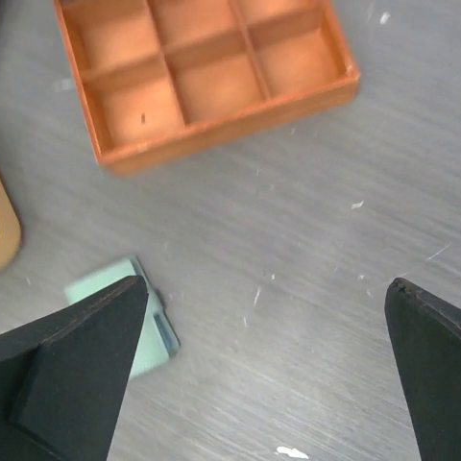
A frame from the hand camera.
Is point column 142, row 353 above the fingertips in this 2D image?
no

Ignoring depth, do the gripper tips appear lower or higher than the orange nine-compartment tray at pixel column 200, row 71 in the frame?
lower

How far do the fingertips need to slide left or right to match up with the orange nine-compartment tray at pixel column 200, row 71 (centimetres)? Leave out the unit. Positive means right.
-7.1

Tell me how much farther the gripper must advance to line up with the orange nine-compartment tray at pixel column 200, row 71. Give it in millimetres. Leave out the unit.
336

